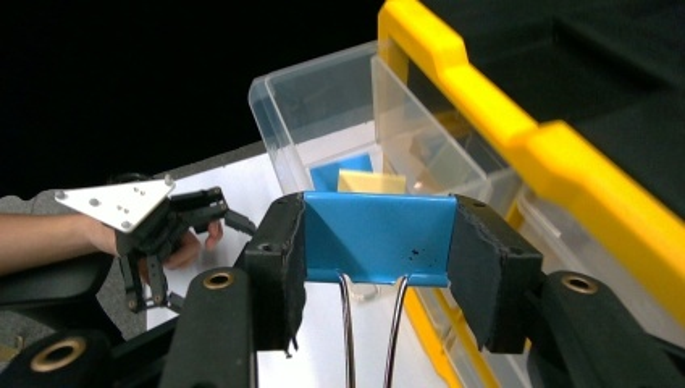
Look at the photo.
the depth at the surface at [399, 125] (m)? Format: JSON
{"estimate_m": 0.210}
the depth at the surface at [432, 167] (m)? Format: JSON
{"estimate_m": 0.189}
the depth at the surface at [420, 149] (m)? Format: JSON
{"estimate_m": 0.195}
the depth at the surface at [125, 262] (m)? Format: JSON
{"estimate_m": 0.337}
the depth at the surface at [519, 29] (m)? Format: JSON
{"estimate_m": 0.169}
